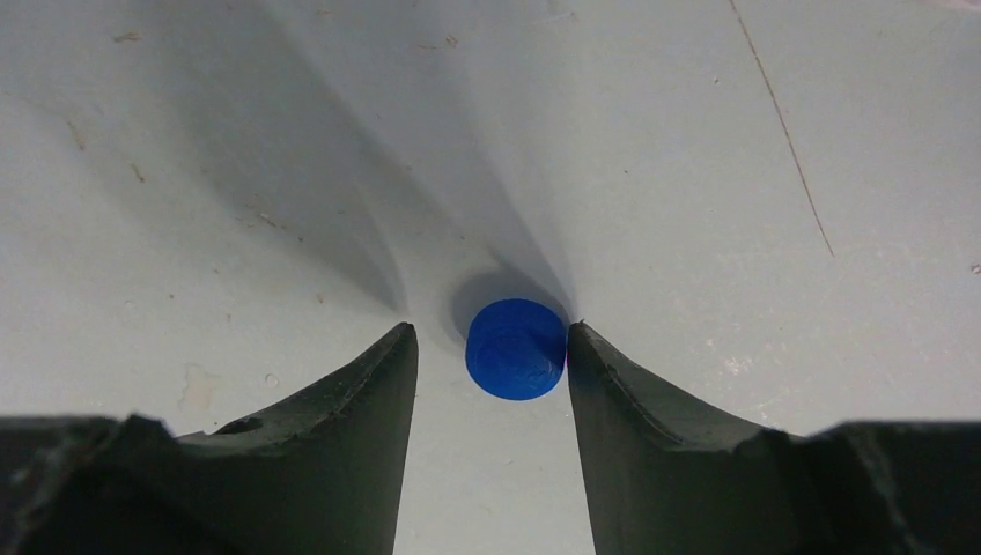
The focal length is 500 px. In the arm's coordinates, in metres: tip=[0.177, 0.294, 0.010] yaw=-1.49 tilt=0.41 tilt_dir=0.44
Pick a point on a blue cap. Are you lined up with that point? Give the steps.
Blue cap: pixel (516, 338)
Spot straight below the gripper: (492, 337)
Gap right in the image ≈ 0.007 m
Gap up in the image ≈ 0.004 m
Image right, in the arm's axes = (cos(yaw), sin(yaw)) = (cos(-1.49), sin(-1.49)) = (0.081, -0.997)
Image up, in the arm's axes = (-sin(yaw), cos(yaw)) = (0.997, 0.081)
Move = gap right * image right + gap up * image up = 0.007 * (0.081, -0.997) + 0.004 * (0.997, 0.081) = (0.005, -0.007) m
Goal = tip + move = (0.177, 0.294) + (0.005, -0.007) = (0.182, 0.287) m
Length of the move = sqrt(0.005^2 + (-0.007)^2) = 0.009 m
Lined up (within 0.02 m)? 0.009 < 0.02, so yes
